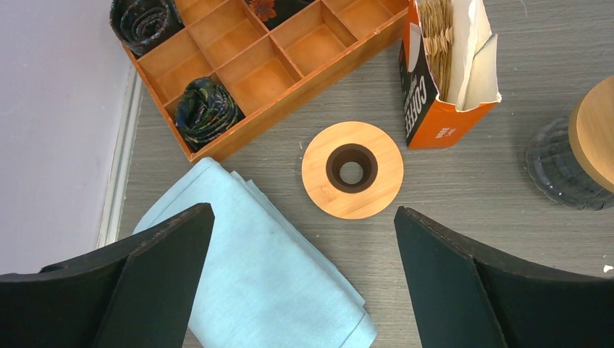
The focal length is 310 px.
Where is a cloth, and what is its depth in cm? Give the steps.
Location: (208, 112)
Endpoints: (186, 87), (220, 134)
Size in the image = √((220 − 186)² + (134 − 87)²) = 58 px
True size ≈ 6.7 cm
Distance = focal length × true size ÷ size in the image = 310 × 6.7 ÷ 58 = 35.8 cm
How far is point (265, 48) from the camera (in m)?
0.418
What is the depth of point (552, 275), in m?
0.068
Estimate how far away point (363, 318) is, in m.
0.311
